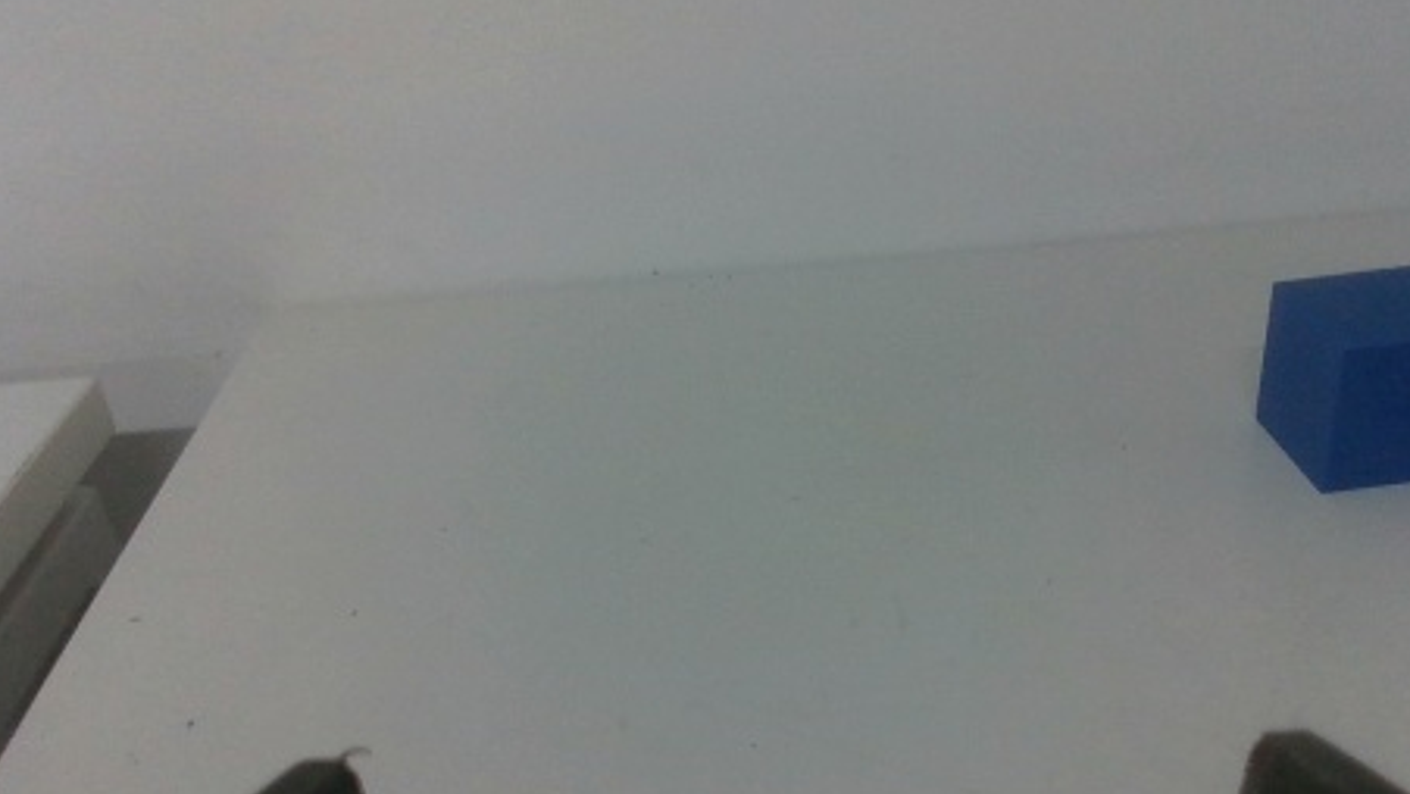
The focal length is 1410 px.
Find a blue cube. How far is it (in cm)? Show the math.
Pixel: (1380, 342)
Edges: (1368, 274), (1395, 481)
Span in pixels = √((1395 - 1368)² + (481 - 274)²) = 209 px
Physical span ≈ 6.5 cm
Depth = focal length × physical span / span in pixels = 1410 × 6.5 / 209 = 43.9 cm
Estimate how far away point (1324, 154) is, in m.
0.60
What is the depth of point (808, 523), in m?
0.44
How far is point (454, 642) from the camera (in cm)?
40.4
